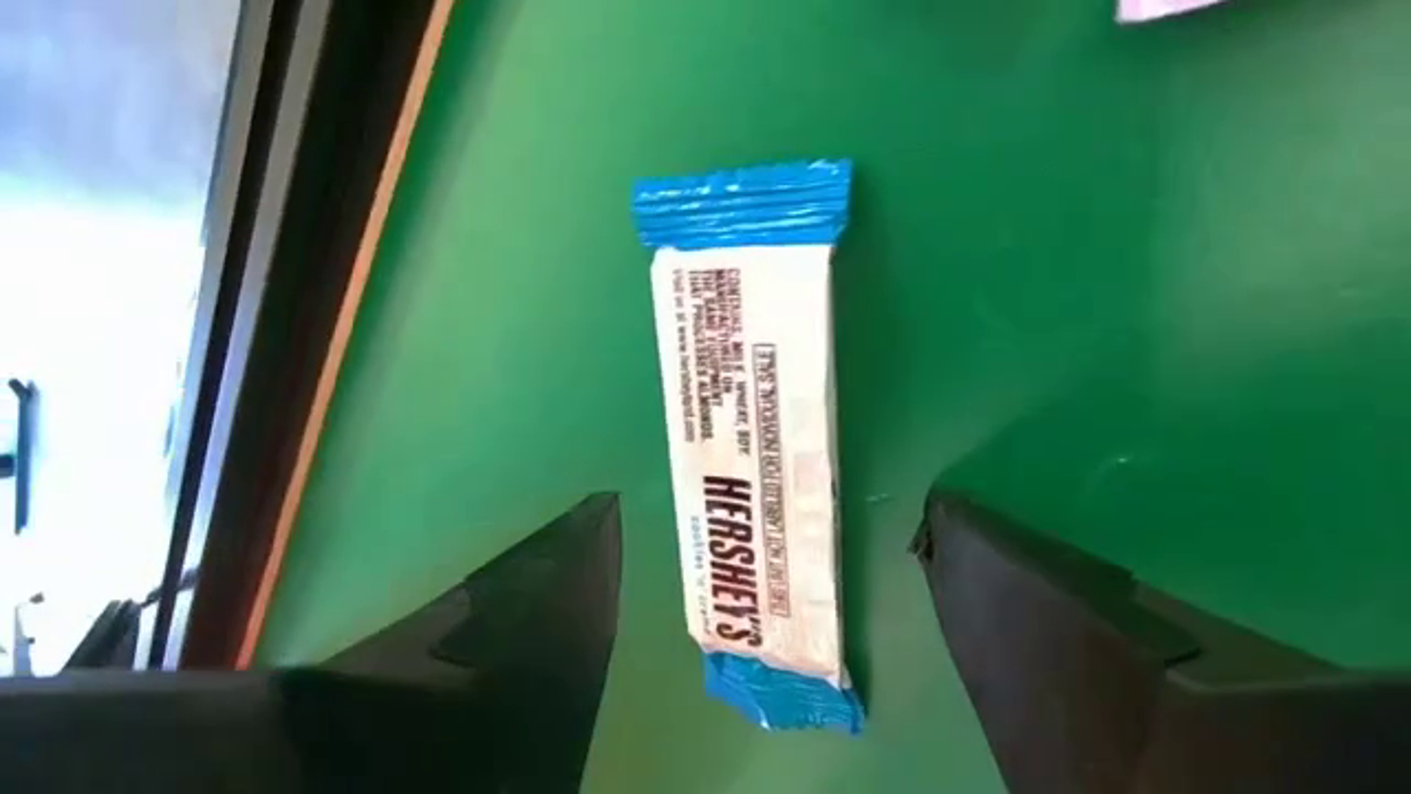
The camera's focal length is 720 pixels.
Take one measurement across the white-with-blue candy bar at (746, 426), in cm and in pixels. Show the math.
Real size ≈ 9.0 cm
Opposite edges: (740, 170), (753, 719)
Size in the image = √((753 − 740)² + (719 − 170)²) = 549 px
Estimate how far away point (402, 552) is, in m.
0.16
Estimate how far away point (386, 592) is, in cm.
16.6
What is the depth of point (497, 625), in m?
0.06
